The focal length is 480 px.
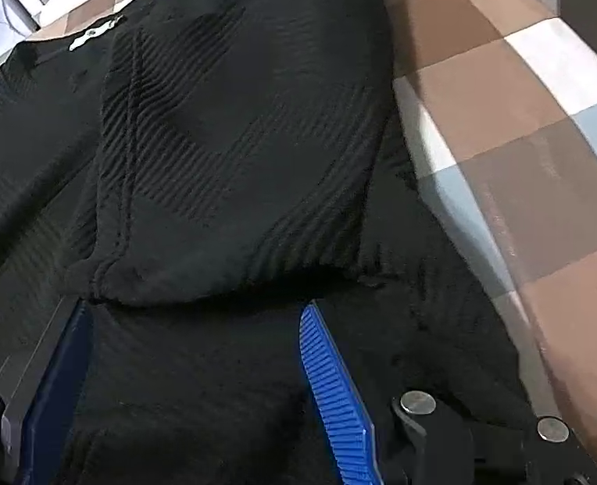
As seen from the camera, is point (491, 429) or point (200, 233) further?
point (200, 233)

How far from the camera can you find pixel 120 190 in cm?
25.2

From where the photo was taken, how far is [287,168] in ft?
0.73

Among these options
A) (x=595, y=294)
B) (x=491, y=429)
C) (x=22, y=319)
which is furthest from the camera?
(x=22, y=319)

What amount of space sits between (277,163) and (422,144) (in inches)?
2.79

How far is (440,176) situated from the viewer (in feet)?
0.69

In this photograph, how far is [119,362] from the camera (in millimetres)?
200

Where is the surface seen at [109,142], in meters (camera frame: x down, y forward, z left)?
(-0.061, 0.270, 0.115)

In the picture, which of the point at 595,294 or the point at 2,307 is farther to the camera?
the point at 2,307

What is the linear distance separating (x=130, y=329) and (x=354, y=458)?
0.15 meters

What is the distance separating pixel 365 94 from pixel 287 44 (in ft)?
0.26

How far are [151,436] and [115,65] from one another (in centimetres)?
25.2

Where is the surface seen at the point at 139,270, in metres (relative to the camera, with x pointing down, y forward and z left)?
(0.014, 0.212, 0.073)

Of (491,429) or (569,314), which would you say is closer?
(491,429)

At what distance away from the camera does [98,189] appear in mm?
257

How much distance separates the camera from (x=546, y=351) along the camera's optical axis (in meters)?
0.16

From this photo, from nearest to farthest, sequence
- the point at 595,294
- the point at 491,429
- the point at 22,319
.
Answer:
the point at 491,429
the point at 595,294
the point at 22,319

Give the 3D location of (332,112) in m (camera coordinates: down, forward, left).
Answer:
(-0.062, 0.225, -0.018)

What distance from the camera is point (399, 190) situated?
18.3cm

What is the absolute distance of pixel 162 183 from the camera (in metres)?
0.25

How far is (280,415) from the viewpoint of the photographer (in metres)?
0.17

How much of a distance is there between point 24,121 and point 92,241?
0.570 ft

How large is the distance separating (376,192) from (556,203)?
3.22 inches
